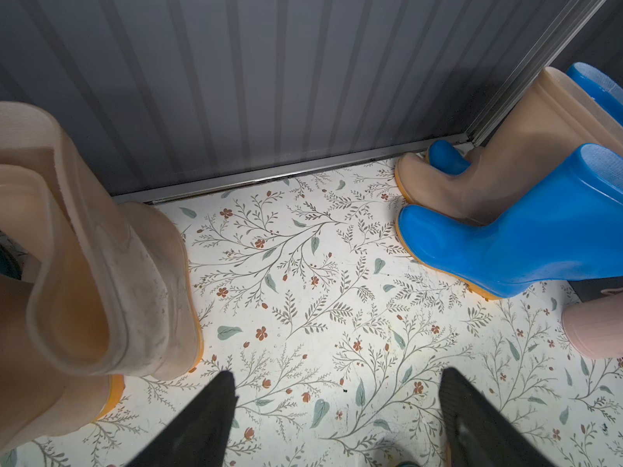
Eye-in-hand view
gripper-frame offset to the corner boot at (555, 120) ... right by 26.8 centimeters / up by 5.8 centimeters / forward by 27.9 centimeters
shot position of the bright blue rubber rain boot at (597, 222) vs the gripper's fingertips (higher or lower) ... higher
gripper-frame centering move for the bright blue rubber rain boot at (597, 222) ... right by 27.5 centimeters / down by 2.7 centimeters
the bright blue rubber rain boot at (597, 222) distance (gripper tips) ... 33.4 centimeters
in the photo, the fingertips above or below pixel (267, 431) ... above
